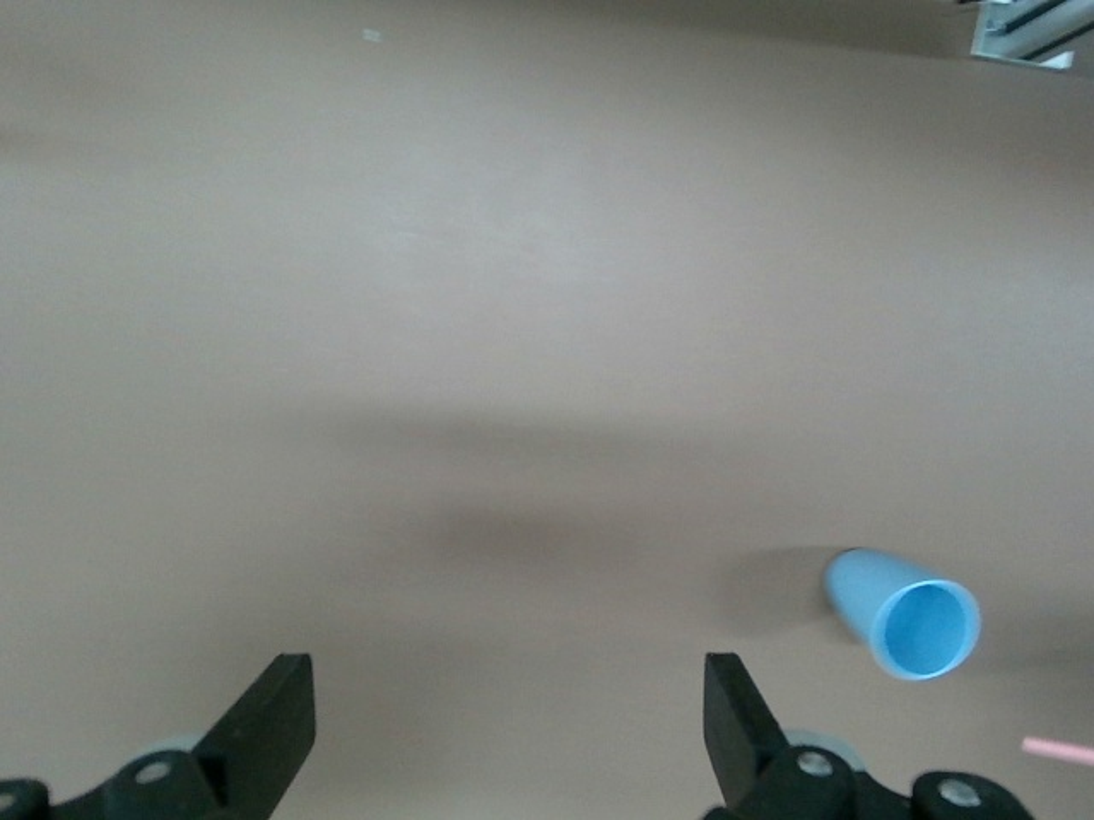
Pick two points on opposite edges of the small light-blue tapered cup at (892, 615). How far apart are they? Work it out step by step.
Real span ≈ 7.6 cm
Opposite edges: (866, 642), (936, 572)
Apparent span = √((936 - 866)² + (642 - 572)²) = 99 px
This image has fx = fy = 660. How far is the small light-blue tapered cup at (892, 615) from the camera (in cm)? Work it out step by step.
Depth = focal length · real span / apparent span = 660 · 7.6 / 99 = 50.7 cm
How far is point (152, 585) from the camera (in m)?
0.548
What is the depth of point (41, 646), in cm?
55.0
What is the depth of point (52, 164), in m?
0.490
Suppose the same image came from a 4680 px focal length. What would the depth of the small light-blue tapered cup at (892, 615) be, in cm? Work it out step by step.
Depth = focal length · real span / apparent span = 4680 · 7.6 / 99 = 359.3 cm
